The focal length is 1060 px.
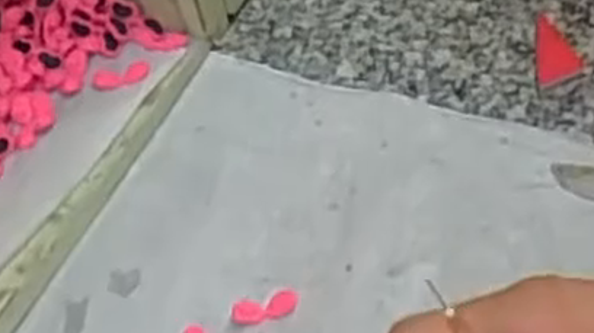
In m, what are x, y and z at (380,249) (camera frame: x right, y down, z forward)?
(0.033, 0.032, 0.412)

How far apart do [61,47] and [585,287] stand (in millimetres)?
269

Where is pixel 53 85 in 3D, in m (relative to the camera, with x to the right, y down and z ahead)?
(-0.102, -0.034, 0.450)

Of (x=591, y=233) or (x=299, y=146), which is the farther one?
(x=299, y=146)

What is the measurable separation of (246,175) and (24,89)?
99 mm

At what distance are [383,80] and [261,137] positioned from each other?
60 mm

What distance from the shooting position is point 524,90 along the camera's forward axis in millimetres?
452

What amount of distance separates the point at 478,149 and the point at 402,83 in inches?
1.96

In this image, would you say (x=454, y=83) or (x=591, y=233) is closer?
(x=591, y=233)

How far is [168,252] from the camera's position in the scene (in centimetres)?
42.0

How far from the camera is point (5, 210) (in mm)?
422

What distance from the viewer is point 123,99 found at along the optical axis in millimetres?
451

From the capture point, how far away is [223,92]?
0.471 metres

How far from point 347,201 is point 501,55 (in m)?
0.103

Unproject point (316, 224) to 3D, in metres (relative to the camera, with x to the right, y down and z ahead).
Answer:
(0.008, 0.023, 0.425)

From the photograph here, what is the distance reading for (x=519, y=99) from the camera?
0.451m

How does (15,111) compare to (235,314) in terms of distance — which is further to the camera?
(15,111)

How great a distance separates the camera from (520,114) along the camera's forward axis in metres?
0.446

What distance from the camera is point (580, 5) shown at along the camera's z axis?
0.480 metres

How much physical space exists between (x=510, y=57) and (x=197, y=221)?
0.157 m

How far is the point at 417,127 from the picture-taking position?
1.462 ft
